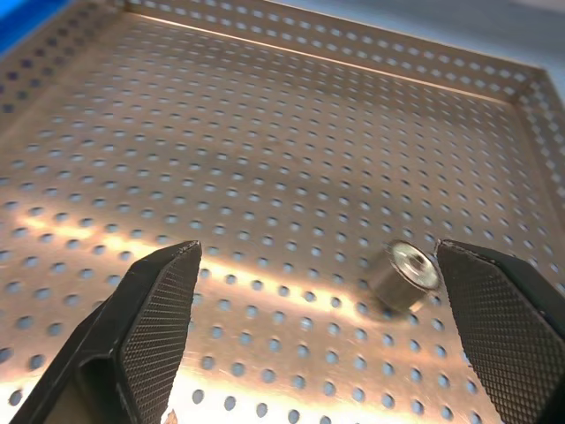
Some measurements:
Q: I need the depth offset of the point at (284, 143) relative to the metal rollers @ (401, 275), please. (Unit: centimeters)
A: The additional distance from the camera to the point at (284, 143), beyond the metal rollers @ (401, 275), is 8.7 cm.
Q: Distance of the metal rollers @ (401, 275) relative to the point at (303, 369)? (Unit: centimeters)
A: A string stretched from the point at (303, 369) to the metal rollers @ (401, 275) would measure 7.9 cm.
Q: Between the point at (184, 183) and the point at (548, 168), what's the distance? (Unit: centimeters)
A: Measured in 3D, the distance from the point at (184, 183) to the point at (548, 168) is 32.5 cm.
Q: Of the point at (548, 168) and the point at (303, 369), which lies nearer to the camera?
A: Between the point at (548, 168) and the point at (303, 369), the one that comes first in depth is the point at (303, 369).
